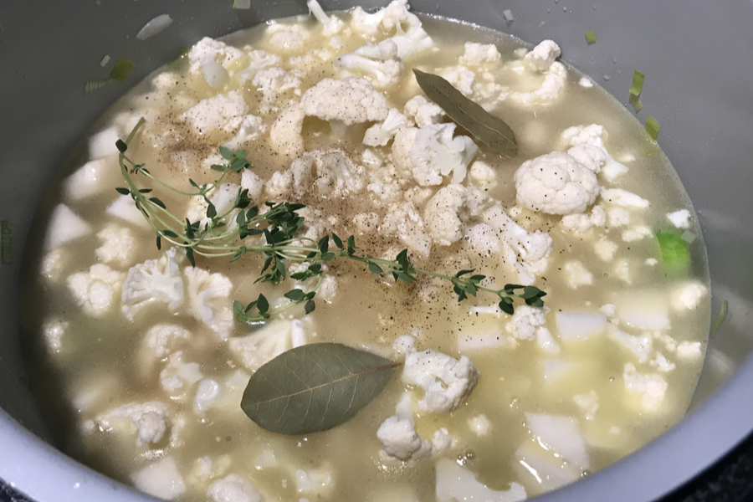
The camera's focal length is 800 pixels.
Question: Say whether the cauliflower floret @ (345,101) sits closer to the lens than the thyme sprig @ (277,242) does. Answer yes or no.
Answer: no

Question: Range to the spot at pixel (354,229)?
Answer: 292 mm, roughly.

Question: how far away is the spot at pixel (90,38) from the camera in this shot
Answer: Close to 313 mm.

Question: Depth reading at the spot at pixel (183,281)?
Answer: Roughly 278 mm.

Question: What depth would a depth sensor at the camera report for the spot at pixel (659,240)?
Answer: It's about 297 mm away.

